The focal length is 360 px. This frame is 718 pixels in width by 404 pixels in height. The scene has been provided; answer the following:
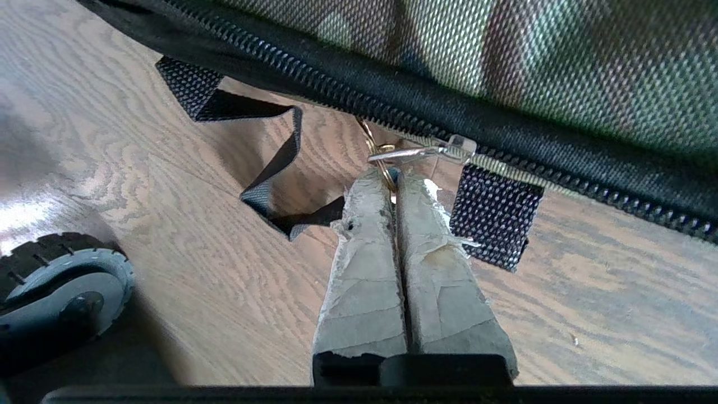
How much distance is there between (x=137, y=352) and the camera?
1.386ft

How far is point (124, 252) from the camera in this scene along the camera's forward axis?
0.466 m

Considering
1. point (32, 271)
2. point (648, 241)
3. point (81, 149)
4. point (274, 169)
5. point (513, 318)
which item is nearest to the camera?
point (648, 241)

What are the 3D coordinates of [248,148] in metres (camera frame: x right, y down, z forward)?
(-0.097, -0.048, 0.311)

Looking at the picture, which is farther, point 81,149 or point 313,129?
point 81,149

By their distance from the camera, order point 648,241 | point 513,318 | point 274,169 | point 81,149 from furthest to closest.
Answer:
point 81,149, point 274,169, point 513,318, point 648,241

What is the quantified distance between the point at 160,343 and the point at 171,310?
3.37 inches

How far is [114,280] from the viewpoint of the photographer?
0.451 metres

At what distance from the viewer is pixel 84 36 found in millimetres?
366

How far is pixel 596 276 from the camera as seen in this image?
21.7 cm

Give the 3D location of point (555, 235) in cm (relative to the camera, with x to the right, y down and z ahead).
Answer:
(12.0, 2.0, 22.0)

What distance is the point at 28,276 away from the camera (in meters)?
0.370

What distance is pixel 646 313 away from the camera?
0.210 metres

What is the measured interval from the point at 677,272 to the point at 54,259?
0.543 metres

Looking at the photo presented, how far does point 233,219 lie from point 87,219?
285mm

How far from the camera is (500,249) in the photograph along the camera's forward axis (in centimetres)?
12.1

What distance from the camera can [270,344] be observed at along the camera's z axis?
1.266 ft

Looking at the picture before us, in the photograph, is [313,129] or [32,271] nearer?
[313,129]

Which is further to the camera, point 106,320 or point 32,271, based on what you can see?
point 106,320

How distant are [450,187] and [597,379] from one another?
158 millimetres

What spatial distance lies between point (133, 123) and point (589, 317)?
1.431 ft

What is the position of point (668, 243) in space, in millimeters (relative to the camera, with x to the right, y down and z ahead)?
(169, 22, 195)

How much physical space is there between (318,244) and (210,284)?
0.550ft
